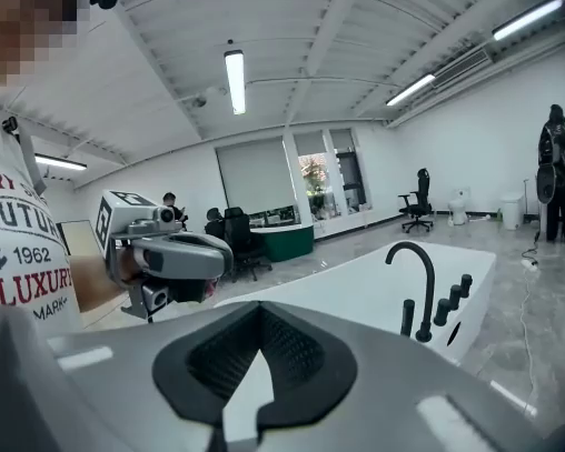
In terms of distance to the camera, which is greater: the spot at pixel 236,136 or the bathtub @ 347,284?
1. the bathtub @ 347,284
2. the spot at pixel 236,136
2. the spot at pixel 236,136
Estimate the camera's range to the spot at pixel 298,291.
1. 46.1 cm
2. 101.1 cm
2. 101.1 cm
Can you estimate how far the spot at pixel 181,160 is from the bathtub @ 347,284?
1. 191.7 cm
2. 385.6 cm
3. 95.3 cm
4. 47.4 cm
2. 385.6 cm
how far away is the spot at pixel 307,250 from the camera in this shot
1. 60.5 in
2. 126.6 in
2. 126.6 in
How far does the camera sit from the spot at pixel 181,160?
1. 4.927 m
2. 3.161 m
2. 3.161 m
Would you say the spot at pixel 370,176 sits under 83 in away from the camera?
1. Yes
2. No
2. No
